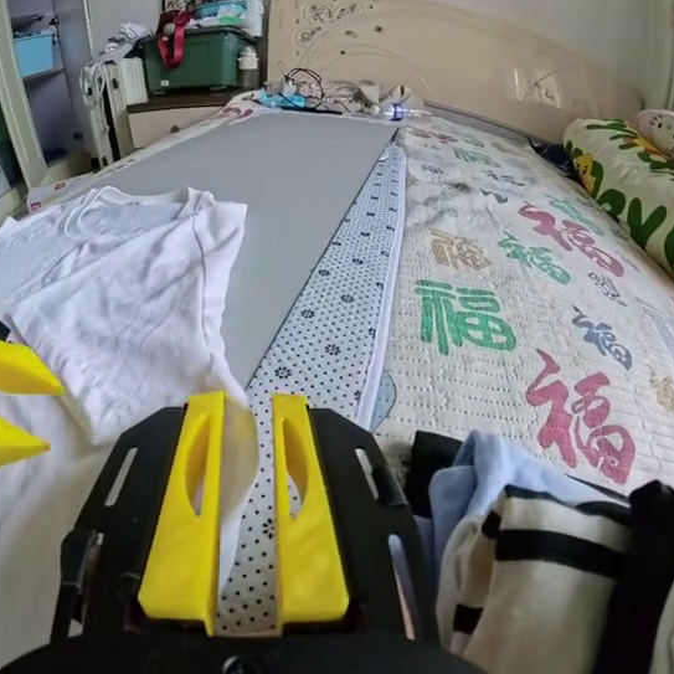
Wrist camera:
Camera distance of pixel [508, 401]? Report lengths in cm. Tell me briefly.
Pixel [508, 401] sits 28.7 cm from the camera.
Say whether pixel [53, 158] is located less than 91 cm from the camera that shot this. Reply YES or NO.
NO.
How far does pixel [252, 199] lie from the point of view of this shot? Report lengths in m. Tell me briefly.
Pixel [252, 199] lies at roughly 0.497 m from the camera.
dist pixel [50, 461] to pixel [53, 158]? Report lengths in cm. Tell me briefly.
The vector from pixel [50, 461] to pixel [53, 158] has a length of 292.0 cm.
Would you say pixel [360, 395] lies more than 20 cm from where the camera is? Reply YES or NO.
YES.
